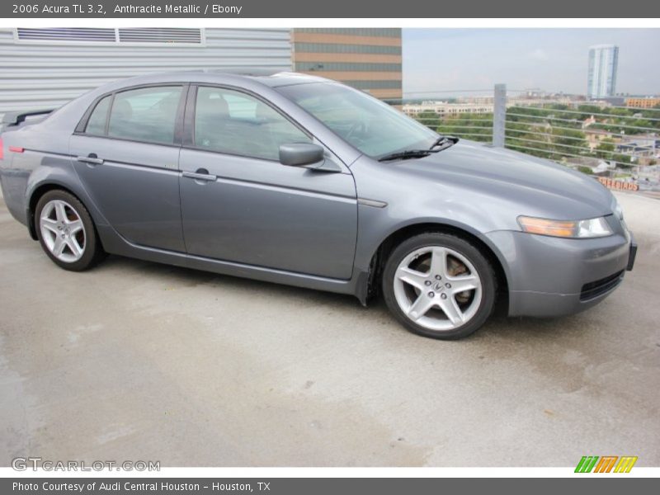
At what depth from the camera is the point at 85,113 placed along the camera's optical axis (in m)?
4.72

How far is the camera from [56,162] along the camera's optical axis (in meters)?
4.74

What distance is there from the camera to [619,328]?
3836mm

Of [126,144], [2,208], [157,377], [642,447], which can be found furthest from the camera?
[2,208]

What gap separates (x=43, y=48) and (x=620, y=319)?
8618 mm

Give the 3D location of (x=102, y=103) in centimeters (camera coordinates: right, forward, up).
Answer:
(-178, 468, 113)

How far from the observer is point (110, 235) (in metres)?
4.68

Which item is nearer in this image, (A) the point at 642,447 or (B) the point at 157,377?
(A) the point at 642,447

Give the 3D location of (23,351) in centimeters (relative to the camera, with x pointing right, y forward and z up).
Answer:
(-187, 365, -64)

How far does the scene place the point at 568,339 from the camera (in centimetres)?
369

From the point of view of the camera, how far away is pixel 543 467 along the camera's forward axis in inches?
100

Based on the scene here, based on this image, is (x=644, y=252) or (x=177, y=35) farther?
(x=177, y=35)

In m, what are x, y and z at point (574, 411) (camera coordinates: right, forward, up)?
(1.20, 2.93, -0.80)

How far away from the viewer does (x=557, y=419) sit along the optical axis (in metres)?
2.87

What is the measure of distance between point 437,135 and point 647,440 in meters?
2.79

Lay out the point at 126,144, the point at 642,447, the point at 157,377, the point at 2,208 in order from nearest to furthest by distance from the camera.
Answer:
the point at 642,447 < the point at 157,377 < the point at 126,144 < the point at 2,208

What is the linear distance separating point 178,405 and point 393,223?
1.59 meters

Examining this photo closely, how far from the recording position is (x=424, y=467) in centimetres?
256

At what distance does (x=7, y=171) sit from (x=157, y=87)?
5.51 ft

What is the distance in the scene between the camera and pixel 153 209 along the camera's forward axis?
4387 mm

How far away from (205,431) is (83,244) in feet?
8.69

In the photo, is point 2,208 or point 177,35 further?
point 177,35

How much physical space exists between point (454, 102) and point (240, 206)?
21.4ft
